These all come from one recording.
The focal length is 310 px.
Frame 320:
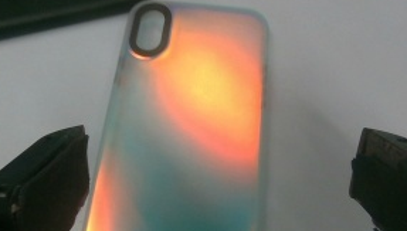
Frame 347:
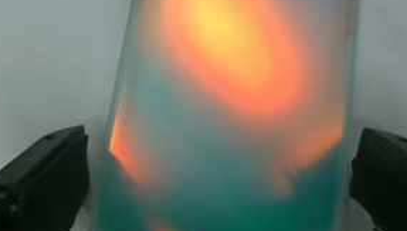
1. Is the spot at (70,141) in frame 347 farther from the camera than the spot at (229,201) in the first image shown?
Nope.
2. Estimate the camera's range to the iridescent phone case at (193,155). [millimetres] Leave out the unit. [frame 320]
147
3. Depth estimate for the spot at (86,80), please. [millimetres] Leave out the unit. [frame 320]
157
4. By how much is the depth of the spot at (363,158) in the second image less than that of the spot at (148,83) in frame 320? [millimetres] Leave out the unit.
73
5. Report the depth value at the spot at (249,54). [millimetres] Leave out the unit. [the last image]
110
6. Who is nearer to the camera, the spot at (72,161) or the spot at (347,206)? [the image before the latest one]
spot at (72,161)
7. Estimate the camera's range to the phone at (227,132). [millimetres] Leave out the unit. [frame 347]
105
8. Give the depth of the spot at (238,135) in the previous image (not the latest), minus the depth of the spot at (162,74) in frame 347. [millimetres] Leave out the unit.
44
